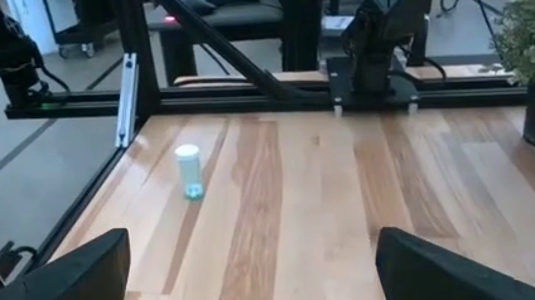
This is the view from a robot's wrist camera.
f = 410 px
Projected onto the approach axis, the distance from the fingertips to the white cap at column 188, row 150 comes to 34.3 centimeters.
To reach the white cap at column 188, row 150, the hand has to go left.
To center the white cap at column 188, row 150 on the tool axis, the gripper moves 4.4 centimeters left and 7.9 centimeters down.
